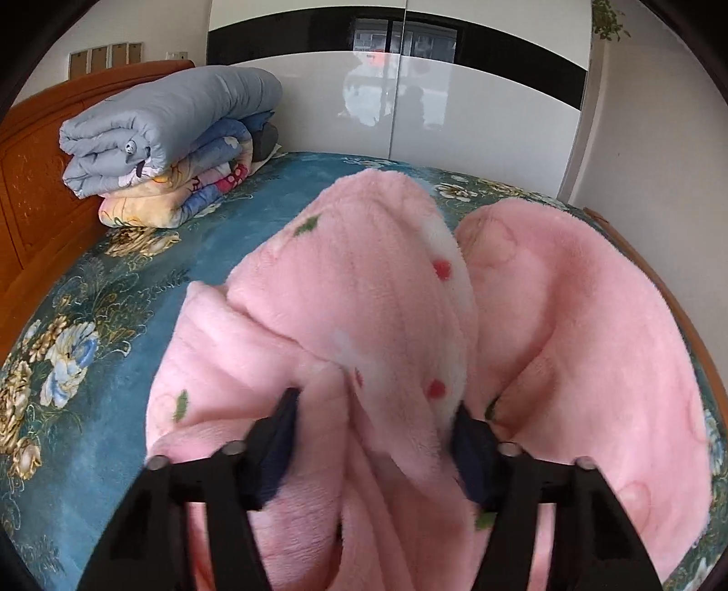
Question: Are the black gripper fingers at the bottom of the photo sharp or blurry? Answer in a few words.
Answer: Blurry, out of focus

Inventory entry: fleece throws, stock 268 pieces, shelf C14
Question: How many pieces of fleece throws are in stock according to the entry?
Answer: The entry lists 268 pieces in stock.

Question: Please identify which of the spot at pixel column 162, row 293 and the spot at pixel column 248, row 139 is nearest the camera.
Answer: It looks like the spot at pixel column 162, row 293 is nearer.

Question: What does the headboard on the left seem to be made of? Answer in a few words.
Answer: Brown wood

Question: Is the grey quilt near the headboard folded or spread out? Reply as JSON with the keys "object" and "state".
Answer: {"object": "grey quilt", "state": "folded"}

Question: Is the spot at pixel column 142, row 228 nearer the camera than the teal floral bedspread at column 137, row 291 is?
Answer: Nope.

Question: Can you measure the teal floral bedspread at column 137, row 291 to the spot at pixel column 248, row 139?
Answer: It comes to 66.8 centimetres.

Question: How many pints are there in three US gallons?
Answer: There are 24 pints in three US gallons.

